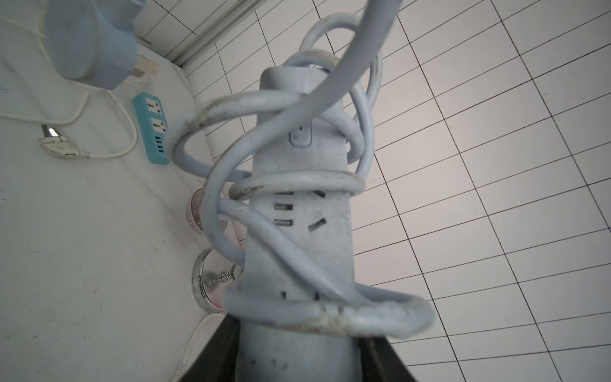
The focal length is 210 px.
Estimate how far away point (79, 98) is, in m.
0.40
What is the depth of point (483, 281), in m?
0.45
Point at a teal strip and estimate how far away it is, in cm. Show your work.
Location: (151, 128)
Opposite edges: (144, 92), (163, 164)
Size in pixels = sqrt((163 - 144)^2 + (164 - 92)^2) = 74 px
Actual size: about 16.4 cm
Depth = focal length * actual size / size in pixels = 210 * 16.4 / 74 = 46.5 cm
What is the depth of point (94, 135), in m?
0.40
